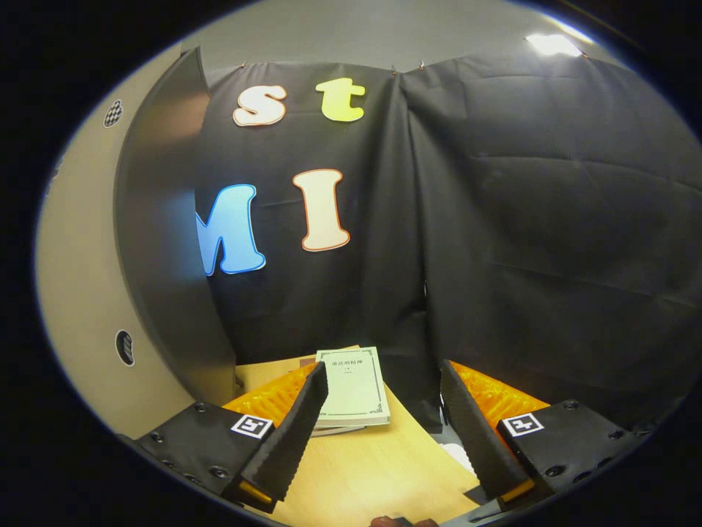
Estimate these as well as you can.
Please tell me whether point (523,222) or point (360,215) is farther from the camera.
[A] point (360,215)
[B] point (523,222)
[A] point (360,215)
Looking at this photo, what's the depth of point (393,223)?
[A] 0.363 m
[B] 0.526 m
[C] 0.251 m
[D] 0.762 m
[D] 0.762 m
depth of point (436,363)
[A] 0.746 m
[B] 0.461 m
[A] 0.746 m
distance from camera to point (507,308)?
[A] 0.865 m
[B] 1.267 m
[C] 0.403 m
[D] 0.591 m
[D] 0.591 m
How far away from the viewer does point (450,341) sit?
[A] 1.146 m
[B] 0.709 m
[B] 0.709 m
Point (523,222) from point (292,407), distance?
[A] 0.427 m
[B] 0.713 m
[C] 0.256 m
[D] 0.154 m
[B] 0.713 m
